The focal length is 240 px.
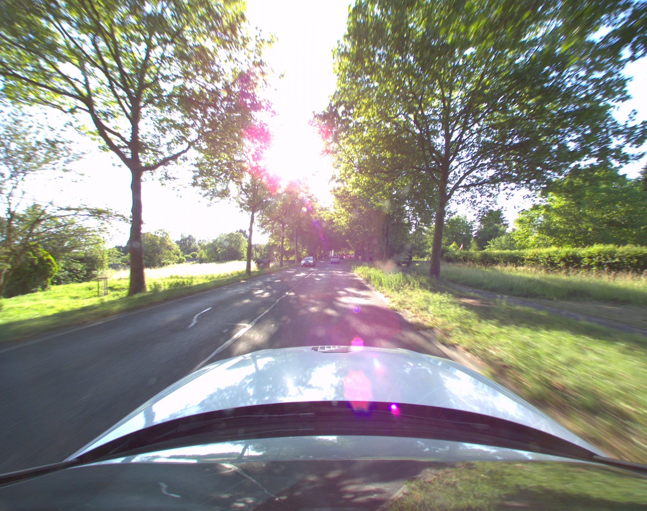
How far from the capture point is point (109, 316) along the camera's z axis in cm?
618

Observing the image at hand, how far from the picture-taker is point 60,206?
12803mm

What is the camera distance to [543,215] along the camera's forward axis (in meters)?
25.6

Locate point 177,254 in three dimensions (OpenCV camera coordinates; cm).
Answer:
(-4286, 4, 6889)

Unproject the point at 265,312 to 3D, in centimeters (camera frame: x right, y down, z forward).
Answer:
(-167, 156, 650)

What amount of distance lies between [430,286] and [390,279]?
6.87 feet

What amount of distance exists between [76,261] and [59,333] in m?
34.5

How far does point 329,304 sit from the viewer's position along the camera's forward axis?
7.72m

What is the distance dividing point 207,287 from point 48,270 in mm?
19333

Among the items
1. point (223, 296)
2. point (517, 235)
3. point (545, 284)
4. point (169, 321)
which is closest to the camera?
point (169, 321)

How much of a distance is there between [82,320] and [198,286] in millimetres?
6340

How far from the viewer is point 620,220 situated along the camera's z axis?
2071 cm

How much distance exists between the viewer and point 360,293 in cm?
987

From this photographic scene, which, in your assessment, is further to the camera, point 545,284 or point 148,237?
point 148,237

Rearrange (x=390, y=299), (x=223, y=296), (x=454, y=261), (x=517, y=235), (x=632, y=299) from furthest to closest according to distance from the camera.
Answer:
(x=454, y=261) → (x=517, y=235) → (x=632, y=299) → (x=223, y=296) → (x=390, y=299)

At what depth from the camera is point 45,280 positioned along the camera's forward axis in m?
20.0

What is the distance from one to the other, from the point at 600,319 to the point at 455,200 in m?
10.6

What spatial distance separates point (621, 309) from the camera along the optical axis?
35.7 feet

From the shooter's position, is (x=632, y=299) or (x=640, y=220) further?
(x=640, y=220)

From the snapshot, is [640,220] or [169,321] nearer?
[169,321]

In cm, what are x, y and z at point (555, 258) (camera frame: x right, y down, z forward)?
(1951, 40, 2074)

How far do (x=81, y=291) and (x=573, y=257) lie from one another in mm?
39228

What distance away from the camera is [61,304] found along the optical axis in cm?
1439
